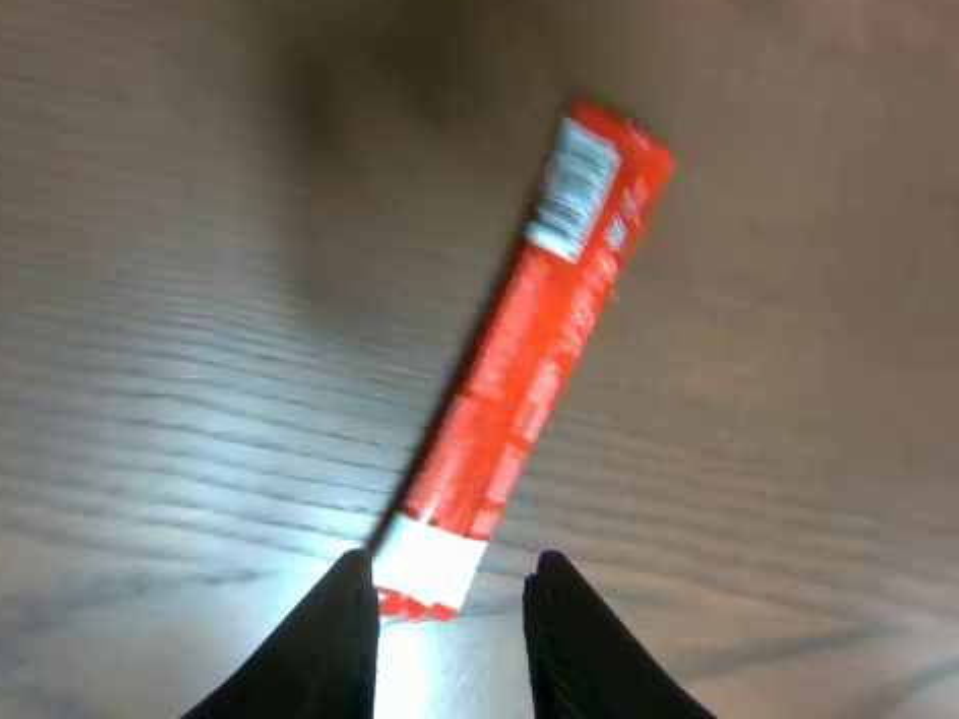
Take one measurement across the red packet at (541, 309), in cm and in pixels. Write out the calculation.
Actual size ≈ 15.7 cm
Edge pixels: (400, 615), (628, 121)
Size in the image = √((628 − 400)² + (615 − 121)²) = 544 px
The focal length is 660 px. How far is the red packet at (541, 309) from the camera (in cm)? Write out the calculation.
Depth = focal length × actual size / size in the image = 660 × 15.7 / 544 = 19.0 cm
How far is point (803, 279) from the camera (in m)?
0.203
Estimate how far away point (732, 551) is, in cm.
22.0
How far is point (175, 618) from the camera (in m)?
0.194
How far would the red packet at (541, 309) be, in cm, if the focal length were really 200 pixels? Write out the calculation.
Depth = focal length × actual size / size in the image = 200 × 15.7 / 544 = 5.8 cm
